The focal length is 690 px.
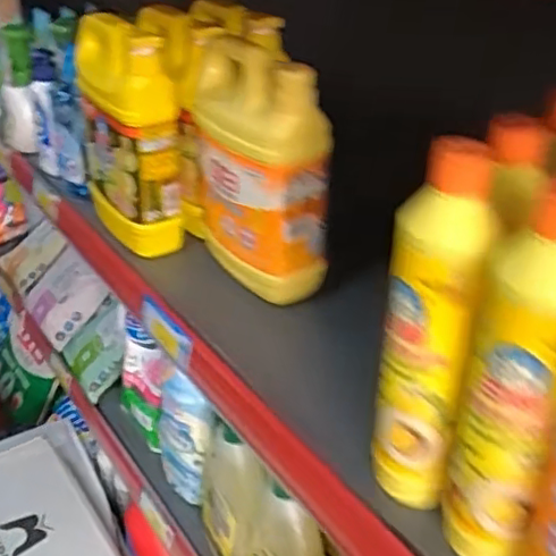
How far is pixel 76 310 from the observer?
1.204 metres

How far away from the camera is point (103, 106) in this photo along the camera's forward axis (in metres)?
0.666

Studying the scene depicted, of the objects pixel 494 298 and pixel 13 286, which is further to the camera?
pixel 13 286

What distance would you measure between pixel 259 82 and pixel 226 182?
0.098m

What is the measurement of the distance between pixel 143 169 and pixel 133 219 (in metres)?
0.061

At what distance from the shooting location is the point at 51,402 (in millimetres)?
1506

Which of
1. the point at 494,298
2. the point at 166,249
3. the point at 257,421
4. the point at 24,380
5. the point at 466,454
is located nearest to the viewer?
the point at 494,298

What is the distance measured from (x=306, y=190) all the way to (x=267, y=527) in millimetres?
360

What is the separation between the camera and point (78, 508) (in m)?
1.138

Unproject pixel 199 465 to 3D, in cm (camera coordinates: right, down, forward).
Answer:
(-10.0, 23.5, 87.5)

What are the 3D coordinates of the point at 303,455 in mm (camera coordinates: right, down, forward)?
(18, 128, 507)

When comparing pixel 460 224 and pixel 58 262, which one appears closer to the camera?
pixel 460 224

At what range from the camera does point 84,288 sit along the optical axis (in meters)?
1.197

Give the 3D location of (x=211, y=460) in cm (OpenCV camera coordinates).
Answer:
(-7.9, 21.4, 82.4)

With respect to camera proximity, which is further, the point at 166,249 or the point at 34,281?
the point at 34,281

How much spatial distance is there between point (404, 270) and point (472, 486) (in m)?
0.130

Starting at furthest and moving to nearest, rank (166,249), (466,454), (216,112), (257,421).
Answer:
(166,249)
(216,112)
(257,421)
(466,454)

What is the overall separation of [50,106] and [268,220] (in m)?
0.372

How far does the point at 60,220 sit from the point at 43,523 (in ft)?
1.781

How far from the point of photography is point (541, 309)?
326 mm

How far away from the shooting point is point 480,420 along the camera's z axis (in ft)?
1.242

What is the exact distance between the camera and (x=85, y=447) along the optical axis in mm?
1338

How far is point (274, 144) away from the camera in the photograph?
1.811ft
